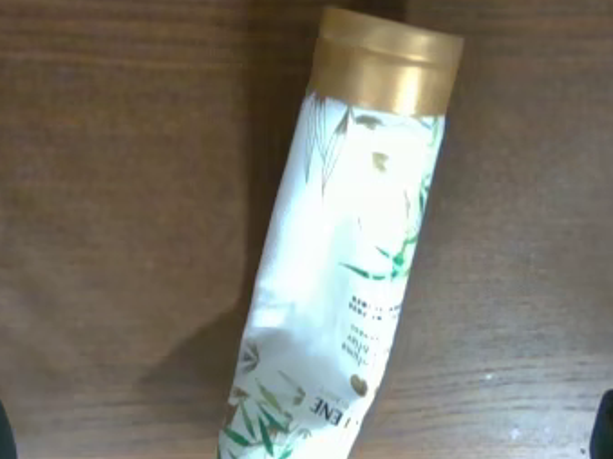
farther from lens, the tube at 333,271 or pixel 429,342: Pixel 429,342.
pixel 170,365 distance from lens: 261mm.
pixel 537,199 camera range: 244mm.
